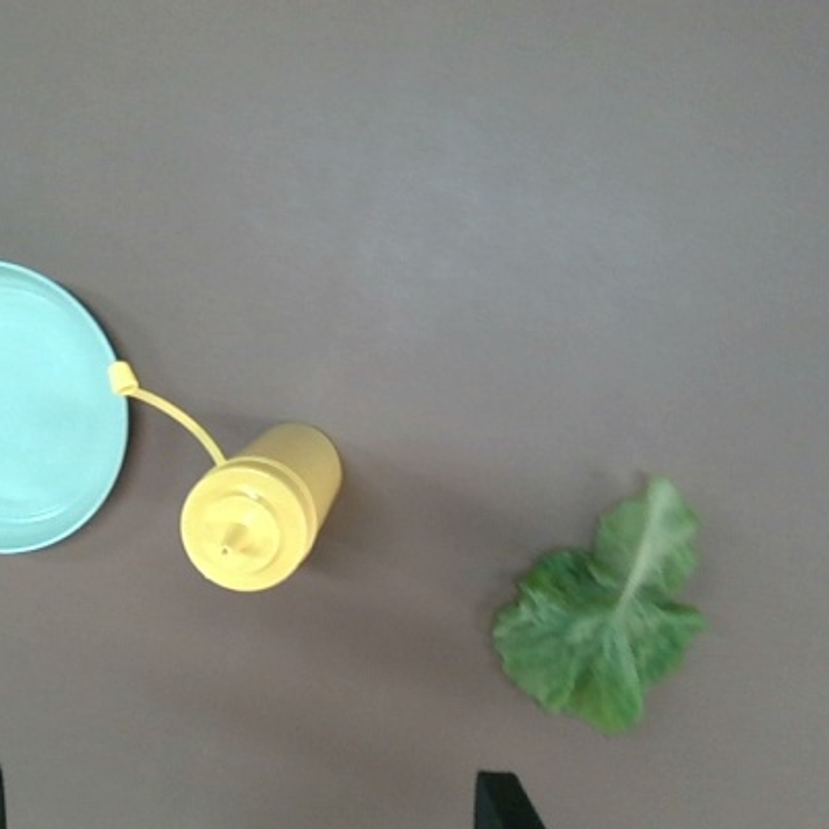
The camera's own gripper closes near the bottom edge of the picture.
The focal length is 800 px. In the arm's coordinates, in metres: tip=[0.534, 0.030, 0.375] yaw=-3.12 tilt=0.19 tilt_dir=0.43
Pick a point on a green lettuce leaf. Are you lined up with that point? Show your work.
Green lettuce leaf: pixel (592, 631)
Spot straight below the gripper: (376, 482)
Gap right in the image ≈ 0.139 m
Gap up in the image ≈ -0.091 m
Image right, in the arm's axes = (cos(yaw), sin(yaw)) = (cos(-3.12), sin(-3.12)) = (-1.000, -0.022)
Image up, in the arm's axes = (-sin(yaw), cos(yaw)) = (0.022, -1.000)
Move = gap right · image right + gap up · image up = 0.139 · (-1.000, -0.022) + (-0.091) · (0.022, -1.000) = (-0.141, 0.088) m
Goal = tip + move = (0.534, 0.030) + (-0.141, 0.088) = (0.393, 0.118) m
Distance to move = √((-0.141)² + 0.088²) = 0.166 m
Lined up (within 0.02 m)? 0.166 ≥ 0.02, so no
